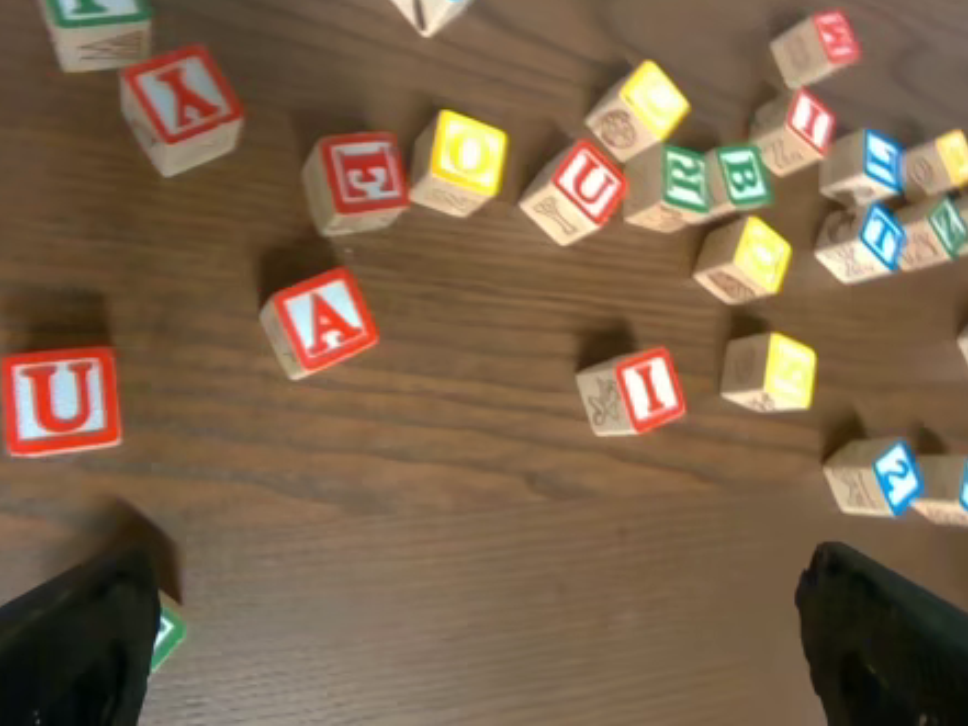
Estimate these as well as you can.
Input: The yellow block at (470, 143) is the destination. Which way should the cube at (60, 382) be pushed: left or right?
Output: right
Input: Compared to the yellow block at (470, 143), which way vertically is the cube at (60, 382) in the image, down or up?
Output: down
Input: Picture the gripper moving 30 centimeters forward the way it points: would its fingertips end up short of the yellow block at (470, 143)?
Output: nope
